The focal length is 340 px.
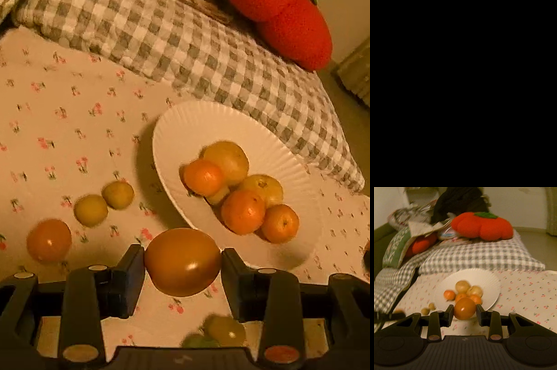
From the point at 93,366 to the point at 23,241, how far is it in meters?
0.203

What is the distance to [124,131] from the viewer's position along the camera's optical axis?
1.153 feet

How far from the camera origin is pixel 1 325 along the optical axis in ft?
0.213

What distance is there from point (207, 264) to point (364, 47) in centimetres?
242.7

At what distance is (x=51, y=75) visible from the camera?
0.338 meters

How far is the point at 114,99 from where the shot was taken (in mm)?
365

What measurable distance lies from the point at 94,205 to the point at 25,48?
227mm

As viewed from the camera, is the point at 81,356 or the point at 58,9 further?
the point at 58,9

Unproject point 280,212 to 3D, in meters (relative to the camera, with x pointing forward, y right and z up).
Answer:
(0.312, 0.089, -0.027)

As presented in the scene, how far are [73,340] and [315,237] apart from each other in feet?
1.046

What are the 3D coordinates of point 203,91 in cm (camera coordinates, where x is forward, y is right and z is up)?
(43.7, 2.4, 12.2)

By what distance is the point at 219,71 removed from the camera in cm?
43.5

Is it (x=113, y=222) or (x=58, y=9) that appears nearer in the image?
(x=113, y=222)

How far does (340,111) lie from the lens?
6.171 ft

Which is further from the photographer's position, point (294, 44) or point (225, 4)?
point (225, 4)

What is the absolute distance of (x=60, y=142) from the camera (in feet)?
0.998

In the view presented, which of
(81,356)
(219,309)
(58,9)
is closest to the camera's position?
(81,356)

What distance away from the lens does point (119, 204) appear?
0.283 m

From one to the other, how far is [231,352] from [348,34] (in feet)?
8.345

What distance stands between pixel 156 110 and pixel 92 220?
0.579ft

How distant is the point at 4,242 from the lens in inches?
8.85

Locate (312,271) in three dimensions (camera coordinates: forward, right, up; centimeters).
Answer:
(37.6, 15.1, -10.3)

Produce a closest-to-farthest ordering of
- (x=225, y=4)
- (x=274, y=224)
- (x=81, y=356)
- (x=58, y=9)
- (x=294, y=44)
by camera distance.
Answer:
(x=81, y=356) < (x=274, y=224) < (x=58, y=9) < (x=294, y=44) < (x=225, y=4)
